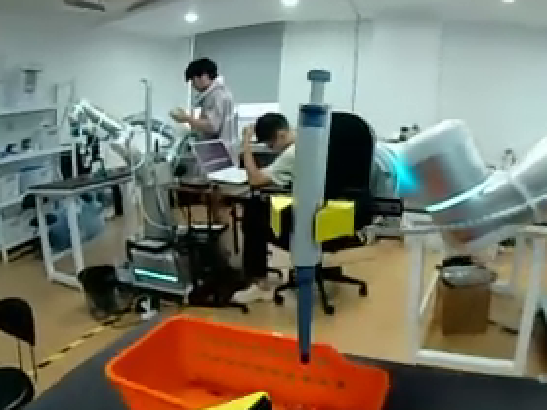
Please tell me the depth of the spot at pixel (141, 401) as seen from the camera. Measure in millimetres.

Approx. 388 millimetres.

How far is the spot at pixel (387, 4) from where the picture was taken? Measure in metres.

Approx. 4.348 metres.

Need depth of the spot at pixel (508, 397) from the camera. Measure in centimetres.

Approx. 41.8 centimetres.

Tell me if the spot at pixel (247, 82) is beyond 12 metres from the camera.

Nope.

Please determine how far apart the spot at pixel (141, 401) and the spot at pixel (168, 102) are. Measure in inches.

Approx. 250.0 inches.

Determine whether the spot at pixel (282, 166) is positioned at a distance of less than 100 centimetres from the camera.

Nope.

